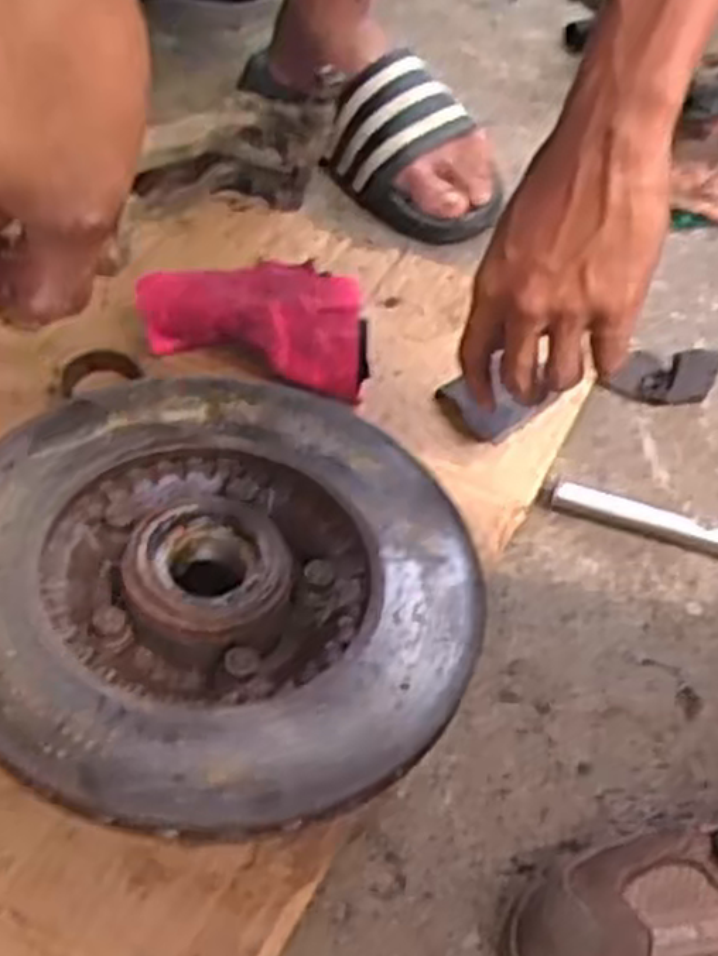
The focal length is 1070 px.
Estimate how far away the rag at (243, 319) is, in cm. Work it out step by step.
Endpoints: (135, 286), (368, 344)
Actual size ≈ 15.0 cm
Apparent size = sqrt((368 - 135)^2 + (344 - 286)^2) = 240 px
Distance = focal length * actual size / apparent size = 1070 * 15.0 / 240 = 66.9 cm
